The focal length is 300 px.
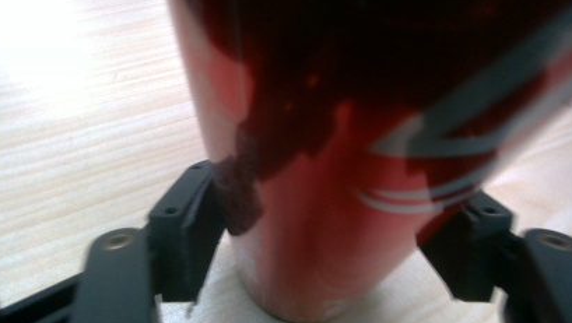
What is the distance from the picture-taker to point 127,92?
0.183 m

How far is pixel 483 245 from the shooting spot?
69 mm

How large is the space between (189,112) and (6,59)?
5.33 inches

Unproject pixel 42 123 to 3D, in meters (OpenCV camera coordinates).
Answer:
(-0.135, -0.021, 0.166)

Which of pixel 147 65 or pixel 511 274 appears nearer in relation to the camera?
pixel 511 274

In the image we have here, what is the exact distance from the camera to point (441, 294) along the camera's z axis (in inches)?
4.80

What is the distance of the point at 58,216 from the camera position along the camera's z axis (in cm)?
13.4

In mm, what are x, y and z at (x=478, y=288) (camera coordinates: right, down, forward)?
(45, 30, 71)

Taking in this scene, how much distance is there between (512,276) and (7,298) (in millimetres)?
163

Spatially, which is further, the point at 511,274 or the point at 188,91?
the point at 188,91

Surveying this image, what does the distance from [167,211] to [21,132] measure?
0.490 ft

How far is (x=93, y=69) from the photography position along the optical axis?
195 millimetres

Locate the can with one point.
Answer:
(351, 153)

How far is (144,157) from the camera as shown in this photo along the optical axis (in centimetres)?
15.5

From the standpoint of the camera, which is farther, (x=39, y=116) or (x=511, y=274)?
(x=39, y=116)

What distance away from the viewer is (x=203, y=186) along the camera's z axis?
8.2 cm

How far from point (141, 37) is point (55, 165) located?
117 millimetres

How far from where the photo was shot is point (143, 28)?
0.741 ft
